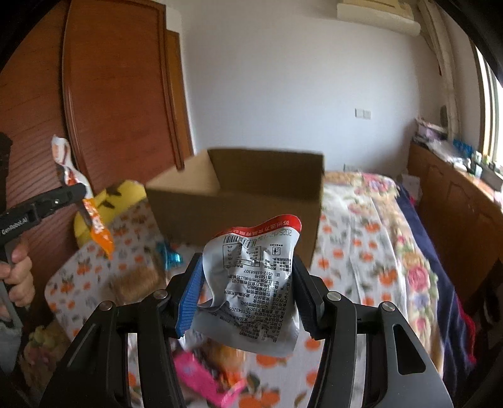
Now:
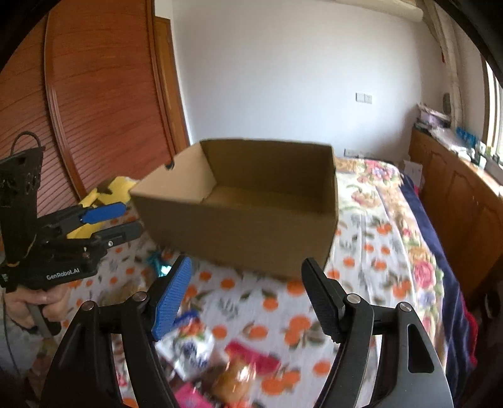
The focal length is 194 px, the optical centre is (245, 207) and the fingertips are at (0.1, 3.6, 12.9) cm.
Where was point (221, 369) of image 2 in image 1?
[218, 341]
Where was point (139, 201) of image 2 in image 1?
[153, 196]
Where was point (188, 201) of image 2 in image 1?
[198, 194]
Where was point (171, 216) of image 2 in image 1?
[181, 205]
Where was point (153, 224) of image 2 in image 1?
[163, 217]
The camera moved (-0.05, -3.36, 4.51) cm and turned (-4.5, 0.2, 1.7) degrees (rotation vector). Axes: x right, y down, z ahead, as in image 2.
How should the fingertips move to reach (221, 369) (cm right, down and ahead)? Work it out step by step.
Match in image 1: (218, 341)
Lens distortion: too large to triangulate
Depth by eye ≈ 14.9 cm
Right of the camera ≈ -2.6 cm
Down from the camera ≈ 16.9 cm
From the fingertips = (right, down, depth) - fingertips = (-2.6, 16.9, 14.9) - (0.1, 3.6, 12.9) = (-2.7, 13.3, 2.0) cm
Is that point where the fingertips would close? no
